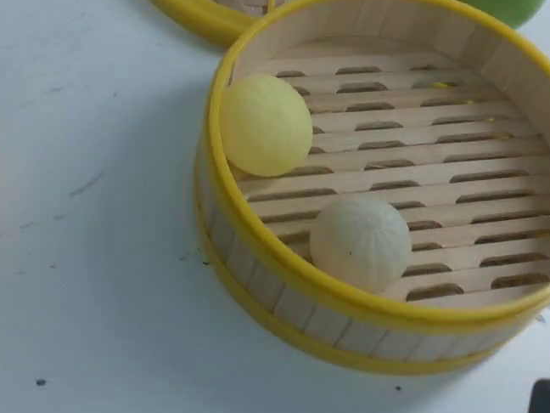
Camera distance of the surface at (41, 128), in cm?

about 44.4 cm

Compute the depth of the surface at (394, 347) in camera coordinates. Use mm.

about 373 mm

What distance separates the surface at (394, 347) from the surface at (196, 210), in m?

about 0.130 m

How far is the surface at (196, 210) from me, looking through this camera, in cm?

about 41.9 cm

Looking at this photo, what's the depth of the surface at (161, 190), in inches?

about 17.2 in

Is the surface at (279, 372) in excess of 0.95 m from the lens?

no

